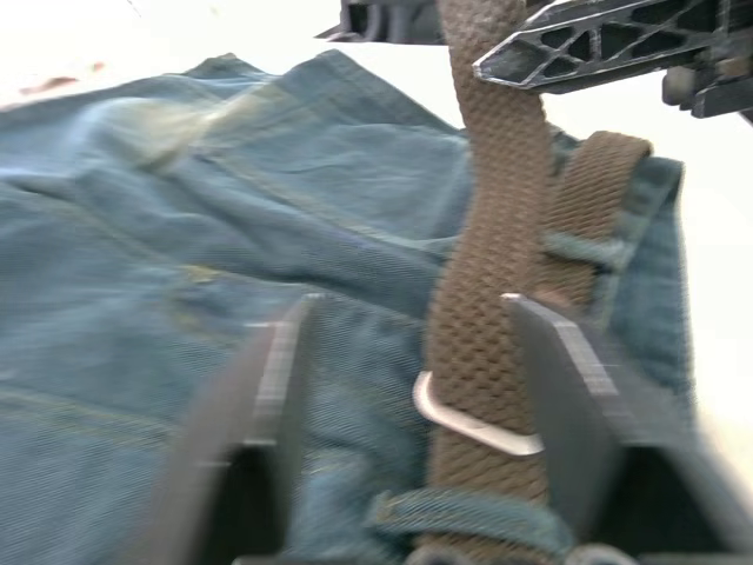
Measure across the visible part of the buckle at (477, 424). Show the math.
Actual size ≈ 4.0 cm
Endpoints: (414, 386), (528, 455)
Apparent size = sqrt((528 - 414)^2 + (455 - 386)^2) = 133 px
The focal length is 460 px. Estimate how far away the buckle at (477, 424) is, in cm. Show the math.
Depth = focal length * actual size / apparent size = 460 * 4.0 / 133 = 13.8 cm
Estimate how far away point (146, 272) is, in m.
0.220
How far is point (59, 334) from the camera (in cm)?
19.2
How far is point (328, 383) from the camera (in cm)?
17.1
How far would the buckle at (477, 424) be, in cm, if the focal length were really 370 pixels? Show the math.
Depth = focal length * actual size / apparent size = 370 * 4.0 / 133 = 11.1 cm
